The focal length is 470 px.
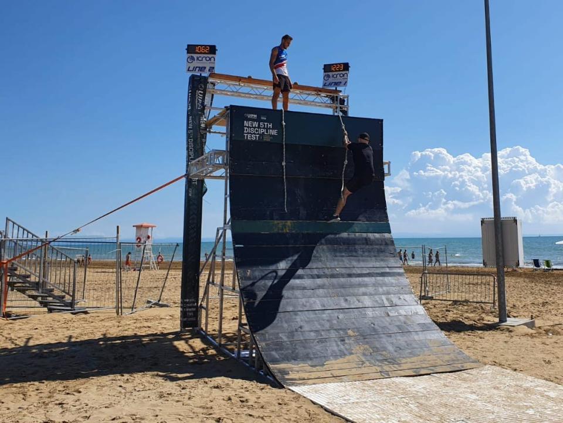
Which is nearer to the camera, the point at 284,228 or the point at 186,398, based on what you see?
the point at 186,398

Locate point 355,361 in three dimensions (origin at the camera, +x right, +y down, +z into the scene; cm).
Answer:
(108, 217, 677)

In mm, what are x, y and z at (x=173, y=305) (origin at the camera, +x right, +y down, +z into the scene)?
(-3513, 3073, 15219)

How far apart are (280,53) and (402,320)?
5.73m

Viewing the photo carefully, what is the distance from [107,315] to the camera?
12828 millimetres

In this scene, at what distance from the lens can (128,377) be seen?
693cm

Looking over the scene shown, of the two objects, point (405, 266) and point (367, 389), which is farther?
point (405, 266)

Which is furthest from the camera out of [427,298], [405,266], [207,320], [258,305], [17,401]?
[405,266]

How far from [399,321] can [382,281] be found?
86cm

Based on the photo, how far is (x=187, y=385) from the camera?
21.1ft

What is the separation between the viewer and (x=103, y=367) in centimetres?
759

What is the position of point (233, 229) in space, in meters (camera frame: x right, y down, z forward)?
(-0.82, 0.30, 7.90)

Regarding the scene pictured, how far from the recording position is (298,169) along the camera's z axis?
29.3 feet

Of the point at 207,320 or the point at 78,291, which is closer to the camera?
the point at 207,320

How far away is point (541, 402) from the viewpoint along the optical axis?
5559 mm

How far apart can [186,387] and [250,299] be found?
1568mm

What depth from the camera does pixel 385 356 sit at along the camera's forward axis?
7.00m

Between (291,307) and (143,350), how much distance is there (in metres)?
3.33

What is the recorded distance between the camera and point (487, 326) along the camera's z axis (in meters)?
11.3

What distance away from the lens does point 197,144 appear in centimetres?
1059

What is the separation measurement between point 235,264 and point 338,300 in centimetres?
181

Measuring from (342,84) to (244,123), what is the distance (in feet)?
12.9

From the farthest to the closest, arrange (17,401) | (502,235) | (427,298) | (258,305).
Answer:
(427,298)
(502,235)
(258,305)
(17,401)
